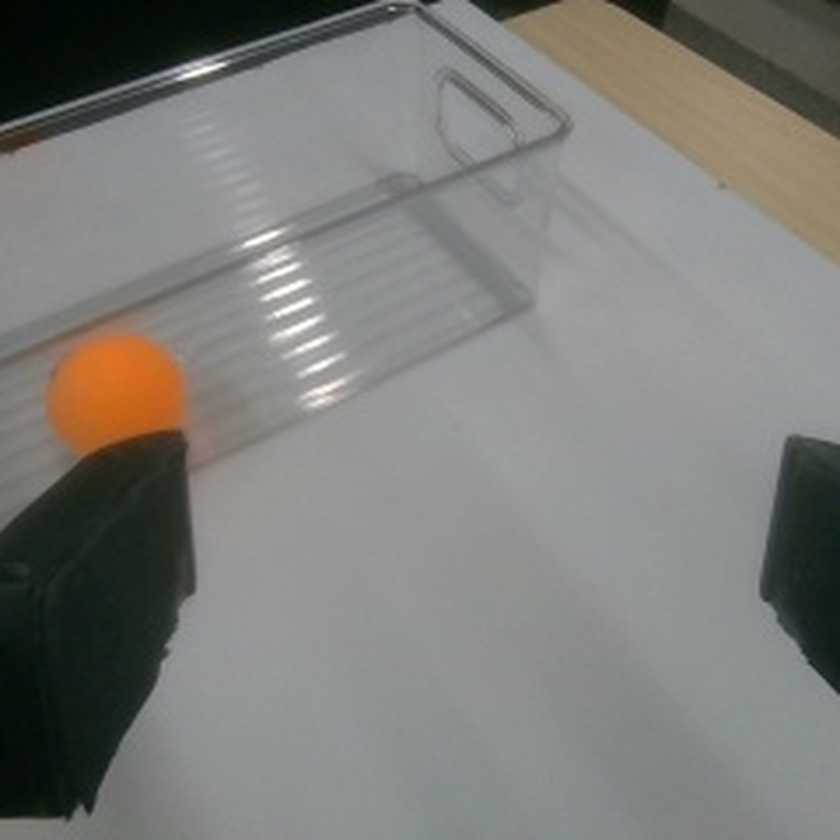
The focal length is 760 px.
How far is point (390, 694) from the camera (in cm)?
20.1
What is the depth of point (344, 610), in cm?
21.4
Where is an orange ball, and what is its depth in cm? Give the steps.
Pixel: (117, 386)
Edge pixels: (47, 408), (178, 372)
Size in the image = √((178 − 47)² + (408 − 372)²) = 136 px
Physical size ≈ 3.6 cm
Depth = focal length × physical size / size in the image = 760 × 3.6 / 136 = 20.1 cm
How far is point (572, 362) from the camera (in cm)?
26.5
